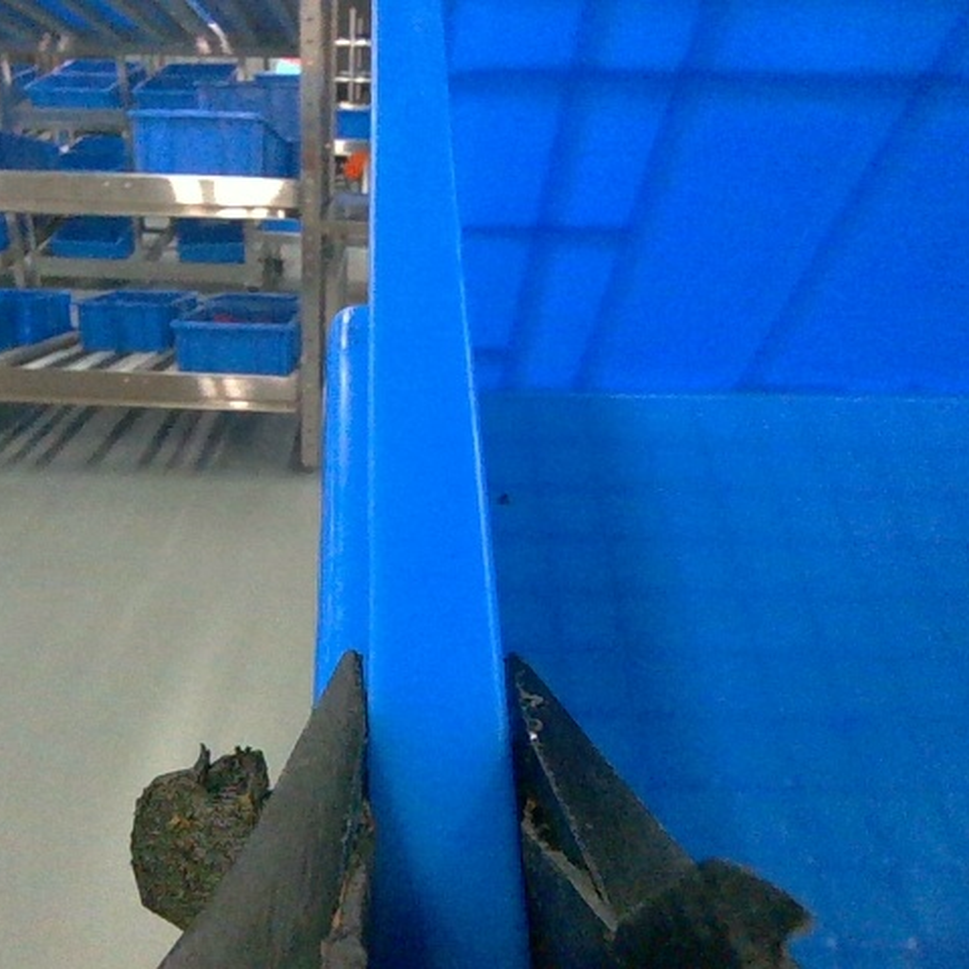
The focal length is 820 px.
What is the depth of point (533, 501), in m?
0.29
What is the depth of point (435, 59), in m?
0.15
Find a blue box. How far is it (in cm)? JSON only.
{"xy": [178, 142], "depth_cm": 187.8}
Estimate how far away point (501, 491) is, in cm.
29.3
